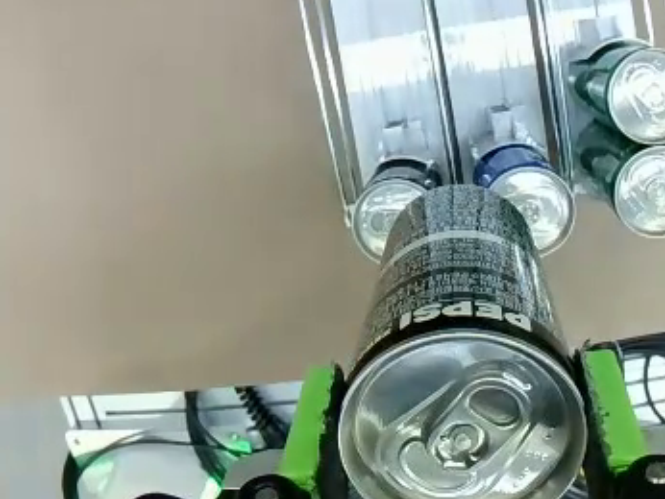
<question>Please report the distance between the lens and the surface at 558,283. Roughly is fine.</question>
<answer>Judging by eye, the surface at 558,283 is 0.52 m from the camera.</answer>
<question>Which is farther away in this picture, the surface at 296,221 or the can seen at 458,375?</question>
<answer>Looking at the surface at 296,221 and the can seen at 458,375, the one further back is the surface at 296,221.</answer>
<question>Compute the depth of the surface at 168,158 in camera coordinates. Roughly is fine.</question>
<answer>Judging by eye, the surface at 168,158 is 0.54 m from the camera.</answer>
